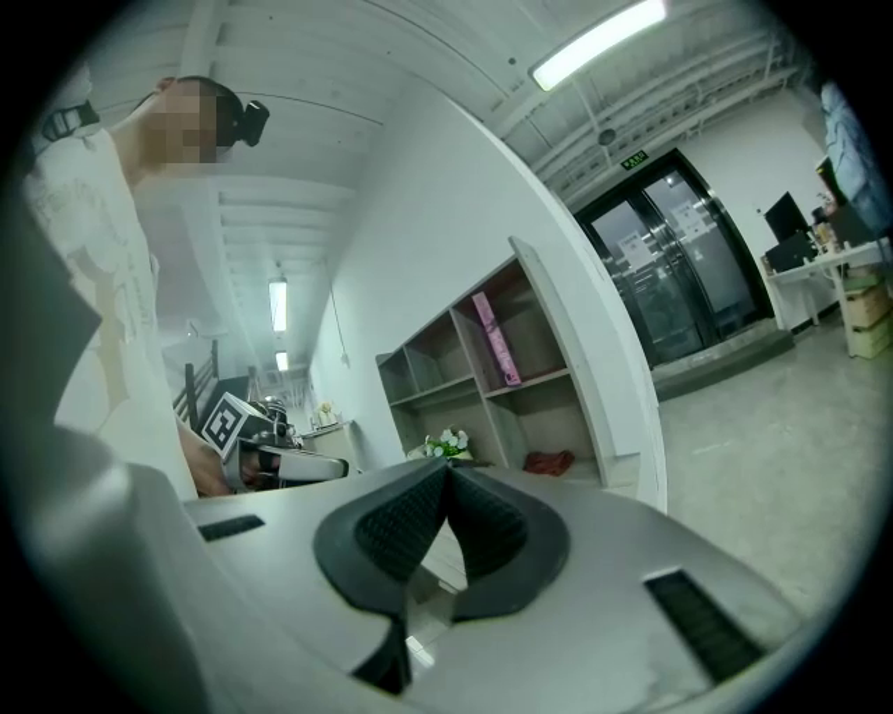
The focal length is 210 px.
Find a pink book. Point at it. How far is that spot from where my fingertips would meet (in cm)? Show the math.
Where the fingertips would meet: at (434, 449), depth ≈ 10.7 cm
Pink book: at (496, 340), depth ≈ 49.5 cm
Forward = object depth - fingertip depth = 49.5 - 10.7 = 38.8 cm
Right of the fingertips ≈ 12.2 cm
Down from the fingertips ≈ -7.7 cm
Total distance = sqrt(forward^2 + right^2 + down^2) = sqrt(38.8^2 + 12.2^2 + (-7.7)^2) = 41.4 cm
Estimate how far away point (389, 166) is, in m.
1.021
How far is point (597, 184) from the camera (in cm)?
187.7
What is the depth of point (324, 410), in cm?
230.8
